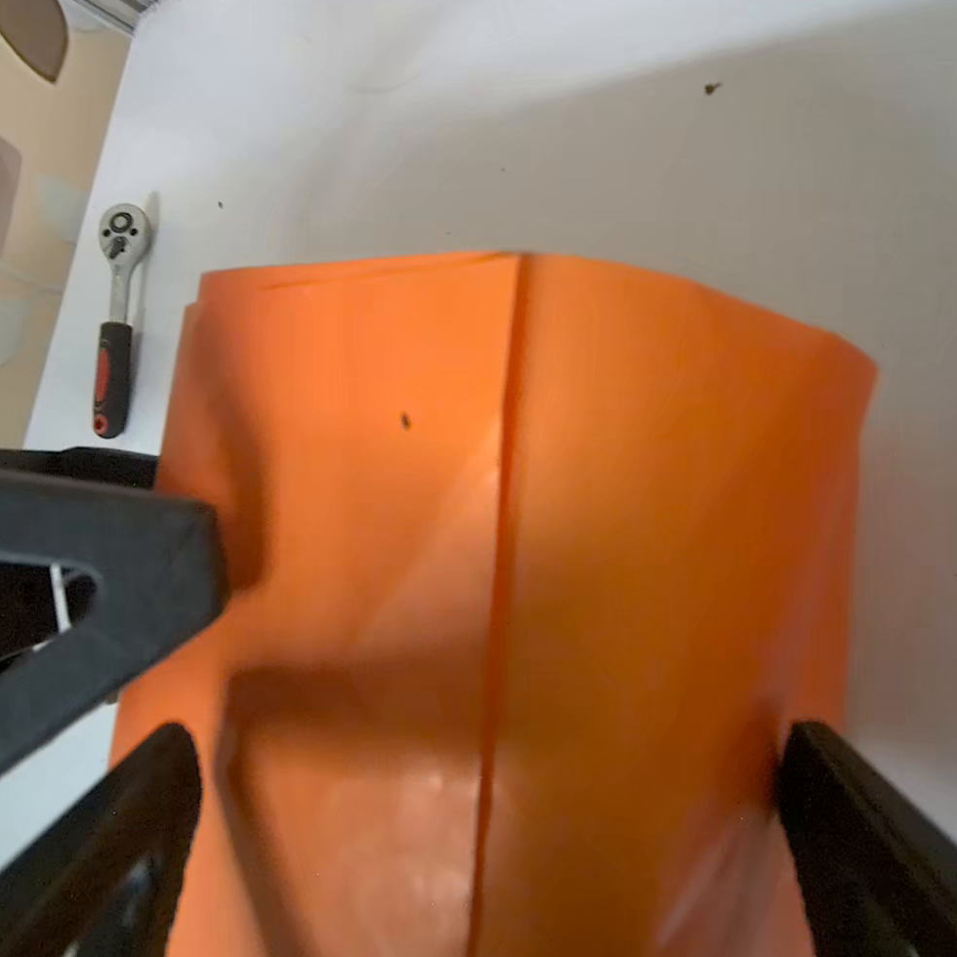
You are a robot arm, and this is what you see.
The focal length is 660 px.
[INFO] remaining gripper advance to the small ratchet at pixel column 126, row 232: 36.1cm
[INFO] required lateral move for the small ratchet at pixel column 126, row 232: Left
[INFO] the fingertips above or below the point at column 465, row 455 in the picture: Below
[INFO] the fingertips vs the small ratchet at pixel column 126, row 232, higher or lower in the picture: Lower
